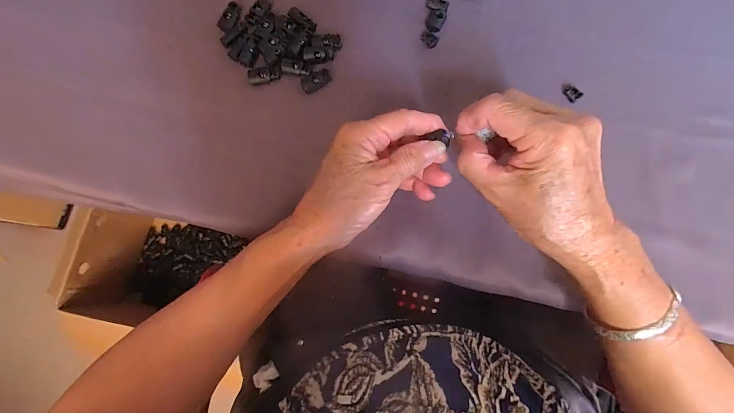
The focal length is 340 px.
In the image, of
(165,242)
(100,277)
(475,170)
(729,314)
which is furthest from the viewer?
(165,242)

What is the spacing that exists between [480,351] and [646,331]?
0.125 meters

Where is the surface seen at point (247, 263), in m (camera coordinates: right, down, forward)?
(-0.083, 0.040, 0.239)

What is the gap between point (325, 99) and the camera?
320 mm

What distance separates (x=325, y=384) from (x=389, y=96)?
10.13 inches

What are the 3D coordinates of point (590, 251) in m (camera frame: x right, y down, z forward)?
(0.137, 0.028, 0.210)

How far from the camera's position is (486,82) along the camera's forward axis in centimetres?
32.3

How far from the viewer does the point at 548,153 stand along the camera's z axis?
7.73 inches

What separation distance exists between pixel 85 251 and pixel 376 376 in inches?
26.02

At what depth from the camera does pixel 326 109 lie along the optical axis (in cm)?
31.9

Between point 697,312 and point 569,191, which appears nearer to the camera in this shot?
point 569,191

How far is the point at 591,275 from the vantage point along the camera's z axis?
0.215 m

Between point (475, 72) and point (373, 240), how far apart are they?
0.185 m

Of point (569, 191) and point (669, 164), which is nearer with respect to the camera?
point (569, 191)

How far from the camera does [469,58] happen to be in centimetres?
32.5

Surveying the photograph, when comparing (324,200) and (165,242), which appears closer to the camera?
(324,200)

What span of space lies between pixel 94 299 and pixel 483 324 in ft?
2.535

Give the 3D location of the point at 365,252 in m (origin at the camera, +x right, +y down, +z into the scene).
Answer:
(-0.001, 0.039, 0.293)

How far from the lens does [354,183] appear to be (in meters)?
0.232

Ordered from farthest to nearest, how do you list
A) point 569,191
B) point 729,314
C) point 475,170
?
point 729,314
point 475,170
point 569,191

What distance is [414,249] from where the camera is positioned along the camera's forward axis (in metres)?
0.295

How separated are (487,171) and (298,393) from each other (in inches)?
8.97

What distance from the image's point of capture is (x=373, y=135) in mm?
242
